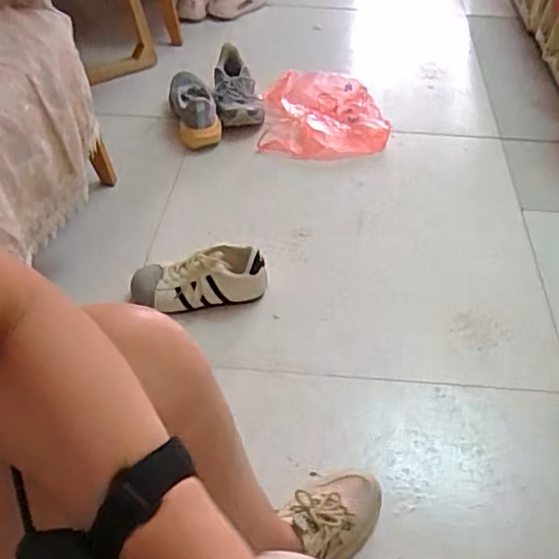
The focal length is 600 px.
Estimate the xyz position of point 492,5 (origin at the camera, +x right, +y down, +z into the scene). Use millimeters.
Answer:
(679, -874, 1897)

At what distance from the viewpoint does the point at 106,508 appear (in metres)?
0.31

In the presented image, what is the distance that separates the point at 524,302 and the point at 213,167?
753 mm

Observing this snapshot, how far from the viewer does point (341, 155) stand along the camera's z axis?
1.41 meters

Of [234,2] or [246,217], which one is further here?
[234,2]

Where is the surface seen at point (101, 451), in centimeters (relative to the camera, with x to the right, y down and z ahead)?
(-9.1, 8.8, 30.8)

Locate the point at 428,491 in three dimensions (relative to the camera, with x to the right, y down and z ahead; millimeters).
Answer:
(218, 308, 861)

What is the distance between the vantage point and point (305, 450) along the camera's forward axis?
89.8 cm

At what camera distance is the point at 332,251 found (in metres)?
1.21

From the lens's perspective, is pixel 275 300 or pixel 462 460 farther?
pixel 275 300

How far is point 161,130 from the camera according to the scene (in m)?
1.47

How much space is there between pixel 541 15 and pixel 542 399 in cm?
107.3

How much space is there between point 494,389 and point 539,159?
661mm

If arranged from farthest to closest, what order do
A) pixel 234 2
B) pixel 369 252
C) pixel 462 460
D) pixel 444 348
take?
pixel 234 2 > pixel 369 252 > pixel 444 348 > pixel 462 460

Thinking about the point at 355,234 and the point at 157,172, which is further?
the point at 157,172

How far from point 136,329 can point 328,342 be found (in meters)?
0.66

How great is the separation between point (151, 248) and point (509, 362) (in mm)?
796

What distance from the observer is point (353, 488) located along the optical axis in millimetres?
812

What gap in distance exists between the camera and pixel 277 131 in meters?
1.41

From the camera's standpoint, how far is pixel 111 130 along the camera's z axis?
147.5cm

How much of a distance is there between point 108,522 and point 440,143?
4.192 feet

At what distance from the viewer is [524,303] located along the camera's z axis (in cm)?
109.3

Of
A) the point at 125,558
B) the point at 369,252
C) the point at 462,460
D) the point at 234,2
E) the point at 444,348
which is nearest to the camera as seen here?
the point at 125,558
